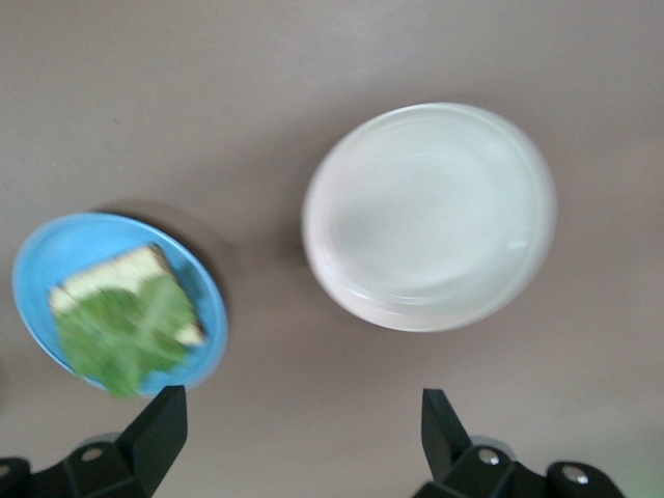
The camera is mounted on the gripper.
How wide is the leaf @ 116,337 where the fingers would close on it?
To grasp the leaf @ 116,337, the gripper must open about 94 millimeters.

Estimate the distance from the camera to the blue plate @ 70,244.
The blue plate @ 70,244 sits 360 millimeters from the camera.

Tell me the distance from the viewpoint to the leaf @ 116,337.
The camera is separated from the leaf @ 116,337 by 383 millimeters.

